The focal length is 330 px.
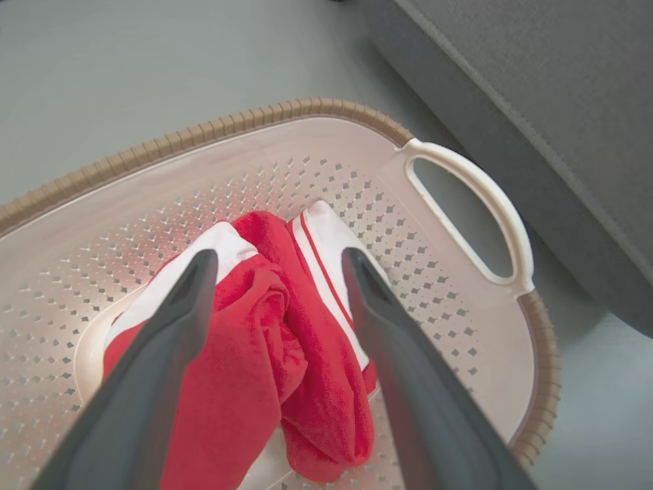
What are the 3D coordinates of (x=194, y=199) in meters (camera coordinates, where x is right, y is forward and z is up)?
(-0.090, 0.216, 0.031)

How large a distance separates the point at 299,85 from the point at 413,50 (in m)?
0.14

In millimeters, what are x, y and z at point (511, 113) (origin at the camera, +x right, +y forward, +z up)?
(165, 305, 118)

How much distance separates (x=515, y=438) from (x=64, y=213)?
0.825ft

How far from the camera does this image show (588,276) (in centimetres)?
34.4

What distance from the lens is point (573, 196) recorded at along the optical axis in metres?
0.30

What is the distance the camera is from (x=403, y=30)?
1.163 ft

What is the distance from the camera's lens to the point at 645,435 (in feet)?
1.21

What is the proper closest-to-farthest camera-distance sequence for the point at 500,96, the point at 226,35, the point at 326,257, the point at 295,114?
the point at 295,114 < the point at 326,257 < the point at 500,96 < the point at 226,35

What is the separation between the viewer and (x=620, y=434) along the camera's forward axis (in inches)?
14.26

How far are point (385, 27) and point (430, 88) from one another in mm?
89

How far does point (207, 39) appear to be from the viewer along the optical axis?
399 millimetres

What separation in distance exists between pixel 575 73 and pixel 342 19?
0.35m

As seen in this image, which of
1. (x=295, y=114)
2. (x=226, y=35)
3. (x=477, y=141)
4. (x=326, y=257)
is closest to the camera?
(x=295, y=114)

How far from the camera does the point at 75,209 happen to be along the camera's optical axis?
0.15 metres

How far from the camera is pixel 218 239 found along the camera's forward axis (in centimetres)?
20.1

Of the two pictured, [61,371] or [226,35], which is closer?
[61,371]

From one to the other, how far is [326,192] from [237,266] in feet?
0.37

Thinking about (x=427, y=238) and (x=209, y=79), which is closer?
(x=427, y=238)

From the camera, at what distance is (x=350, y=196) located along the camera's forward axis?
0.887 feet

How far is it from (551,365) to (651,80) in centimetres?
20.1

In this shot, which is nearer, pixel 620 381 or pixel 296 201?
pixel 296 201

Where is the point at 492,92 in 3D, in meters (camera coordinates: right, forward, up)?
(0.150, 0.309, 0.138)
